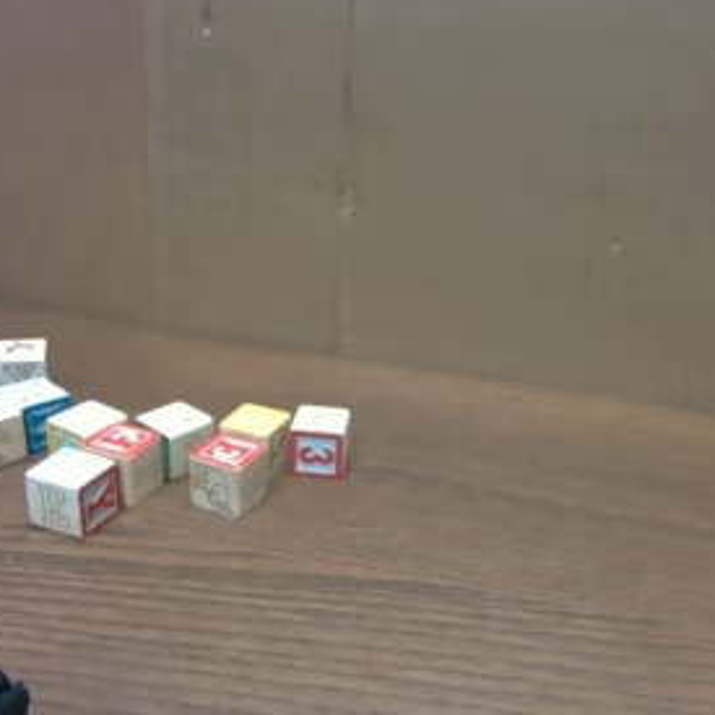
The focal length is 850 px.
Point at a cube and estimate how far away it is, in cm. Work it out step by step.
Location: (74, 482)
Edges: (72, 448), (72, 534)
Size in the image = 534 - 448 = 86 px
True size ≈ 4.3 cm
Depth = focal length * true size / size in the image = 850 * 4.3 / 86 = 42.5 cm
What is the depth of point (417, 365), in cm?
64.1
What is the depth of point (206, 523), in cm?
43.1
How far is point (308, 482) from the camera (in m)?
0.477
